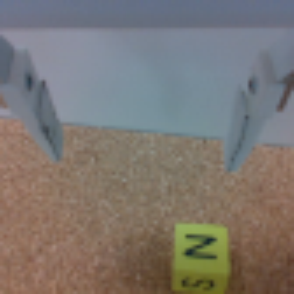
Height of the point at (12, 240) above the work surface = 0.0 cm.
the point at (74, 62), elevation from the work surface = 3.9 cm.
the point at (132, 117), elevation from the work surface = 0.0 cm.
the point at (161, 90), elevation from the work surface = 2.5 cm.
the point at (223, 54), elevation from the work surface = 5.2 cm.
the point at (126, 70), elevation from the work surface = 3.6 cm.
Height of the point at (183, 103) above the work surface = 1.5 cm.
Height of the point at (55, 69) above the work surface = 3.3 cm.
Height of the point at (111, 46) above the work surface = 5.3 cm.
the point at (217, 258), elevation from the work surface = 3.2 cm.
